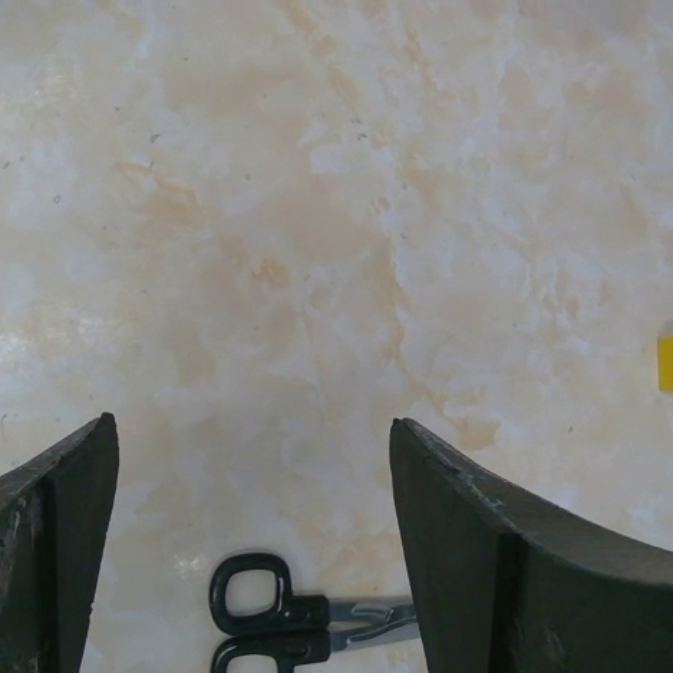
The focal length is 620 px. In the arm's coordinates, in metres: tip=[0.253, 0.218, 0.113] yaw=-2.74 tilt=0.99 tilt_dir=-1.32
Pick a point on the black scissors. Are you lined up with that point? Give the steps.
Black scissors: pixel (284, 632)
Spot straight below the gripper: (201, 425)
Offset right in the image: about 0.034 m
Offset up in the image: about -0.082 m
Image right, in the arm's axes = (cos(yaw), sin(yaw)) = (cos(-2.74), sin(-2.74)) = (-0.920, -0.391)
Image up, in the arm's axes = (-sin(yaw), cos(yaw)) = (0.391, -0.920)
Move = offset right * image right + offset up * image up = 0.034 * (-0.920, -0.391) + (-0.082) * (0.391, -0.920) = (-0.063, 0.062) m
Target = tip + move = (0.253, 0.218) + (-0.063, 0.062) = (0.190, 0.280) m
Length of the move = sqrt((-0.063)^2 + 0.062^2) = 0.088 m
Lined up (within 0.02 m)? 0.088 >= 0.02, so no
